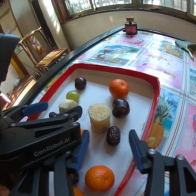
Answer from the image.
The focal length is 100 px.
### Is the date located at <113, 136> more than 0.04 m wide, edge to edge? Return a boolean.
False

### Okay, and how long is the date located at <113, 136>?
About 0.027 m.

